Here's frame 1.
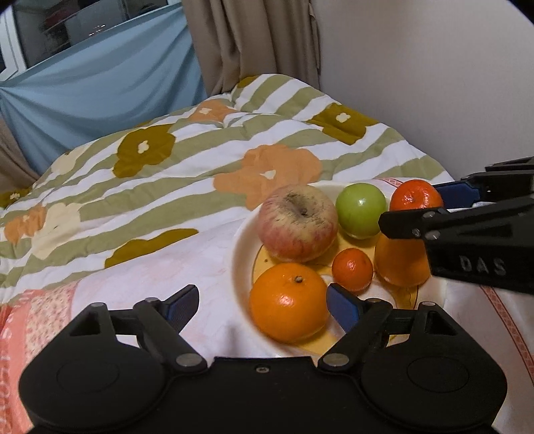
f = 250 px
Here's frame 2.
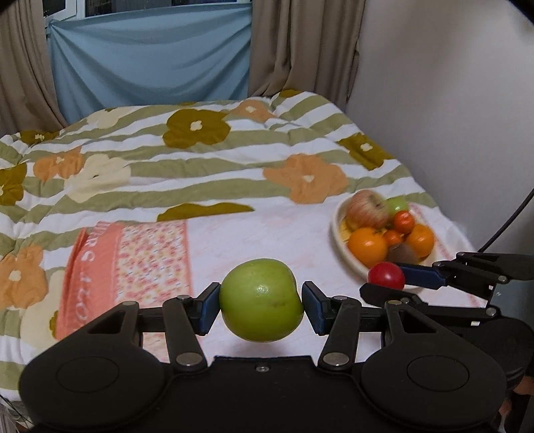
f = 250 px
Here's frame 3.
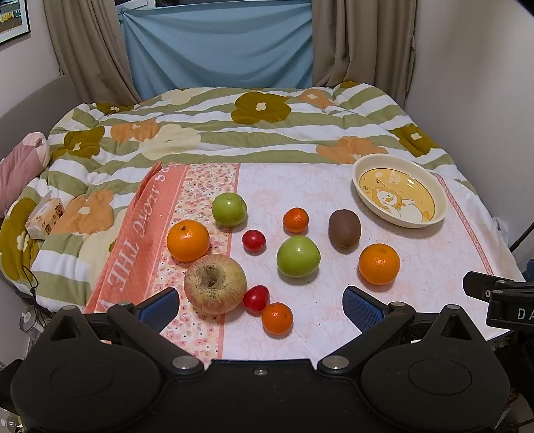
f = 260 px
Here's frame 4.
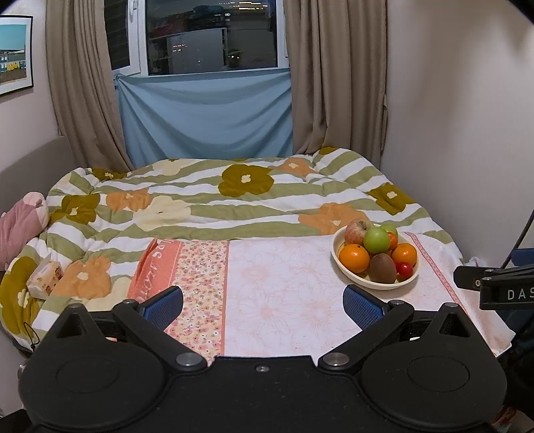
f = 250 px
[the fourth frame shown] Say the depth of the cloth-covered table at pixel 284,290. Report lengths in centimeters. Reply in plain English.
44.3 centimetres.
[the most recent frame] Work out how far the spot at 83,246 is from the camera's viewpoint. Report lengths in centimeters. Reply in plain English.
81.6 centimetres, roughly.
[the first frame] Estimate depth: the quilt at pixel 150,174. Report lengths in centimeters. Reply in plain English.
69.1 centimetres.
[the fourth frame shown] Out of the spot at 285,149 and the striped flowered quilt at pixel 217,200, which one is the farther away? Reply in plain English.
The spot at 285,149 is the farther one.
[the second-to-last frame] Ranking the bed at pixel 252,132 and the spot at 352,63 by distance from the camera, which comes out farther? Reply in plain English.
The spot at 352,63 lies farther out.
